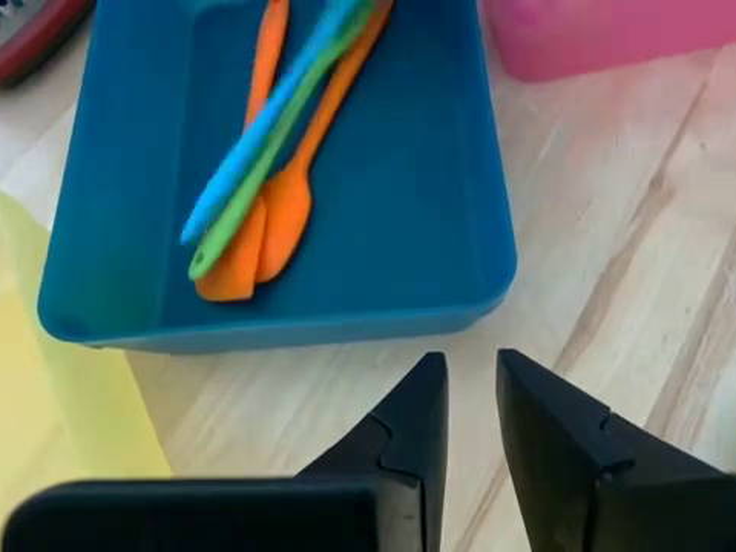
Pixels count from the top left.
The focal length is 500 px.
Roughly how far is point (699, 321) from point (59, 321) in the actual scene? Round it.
about 11 in
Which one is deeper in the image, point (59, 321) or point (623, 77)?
point (623, 77)
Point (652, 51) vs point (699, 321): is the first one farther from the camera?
yes
